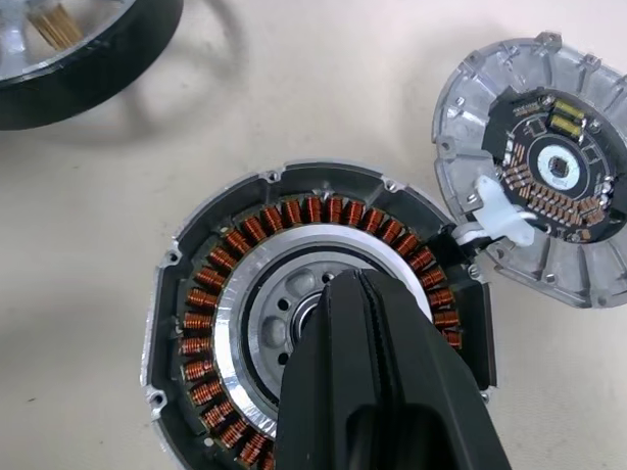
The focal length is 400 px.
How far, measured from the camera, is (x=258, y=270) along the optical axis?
4.18 inches

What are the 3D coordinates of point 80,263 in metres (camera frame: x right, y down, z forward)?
(-0.070, 0.008, 0.120)

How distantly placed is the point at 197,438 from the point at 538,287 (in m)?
0.100

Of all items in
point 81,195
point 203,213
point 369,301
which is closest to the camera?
point 369,301

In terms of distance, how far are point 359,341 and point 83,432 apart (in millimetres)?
90

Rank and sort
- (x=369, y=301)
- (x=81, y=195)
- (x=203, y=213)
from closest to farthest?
(x=369, y=301), (x=203, y=213), (x=81, y=195)

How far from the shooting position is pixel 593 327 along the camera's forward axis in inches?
5.52

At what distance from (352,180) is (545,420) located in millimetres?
99

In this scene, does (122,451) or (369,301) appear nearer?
(369,301)

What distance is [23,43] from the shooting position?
0.112m

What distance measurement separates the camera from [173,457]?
86mm

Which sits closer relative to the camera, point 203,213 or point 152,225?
point 203,213

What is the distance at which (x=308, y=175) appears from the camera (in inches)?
4.45

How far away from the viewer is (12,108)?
99 millimetres

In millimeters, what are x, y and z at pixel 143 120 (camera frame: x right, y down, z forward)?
(-57, -39, 135)

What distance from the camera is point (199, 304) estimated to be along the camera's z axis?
103mm

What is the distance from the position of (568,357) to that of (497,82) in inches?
3.71

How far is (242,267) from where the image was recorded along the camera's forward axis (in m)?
0.106

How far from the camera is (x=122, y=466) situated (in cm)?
10.8

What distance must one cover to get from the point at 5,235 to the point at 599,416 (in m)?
0.195

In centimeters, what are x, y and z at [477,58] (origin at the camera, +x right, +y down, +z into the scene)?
(5.2, -5.6, 12.8)

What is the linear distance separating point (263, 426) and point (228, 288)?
0.114 ft
